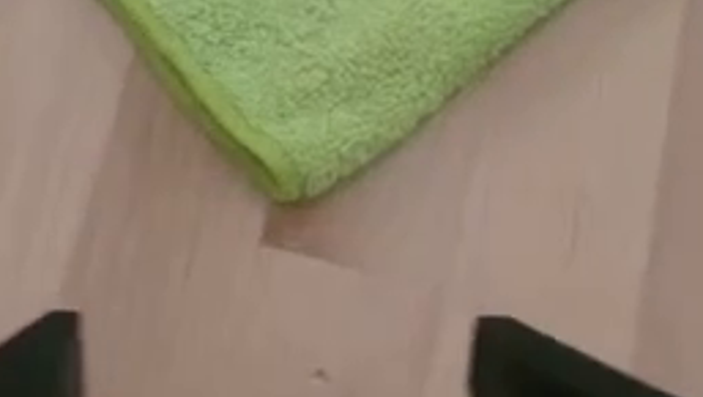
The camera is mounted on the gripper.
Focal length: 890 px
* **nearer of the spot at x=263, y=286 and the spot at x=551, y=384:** The spot at x=551, y=384.
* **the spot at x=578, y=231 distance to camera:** 23.4 cm.
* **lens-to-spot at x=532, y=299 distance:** 22.8 cm.
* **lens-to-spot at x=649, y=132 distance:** 24.4 cm.
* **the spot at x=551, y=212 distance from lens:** 23.5 cm.
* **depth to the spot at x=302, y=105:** 23.1 cm.
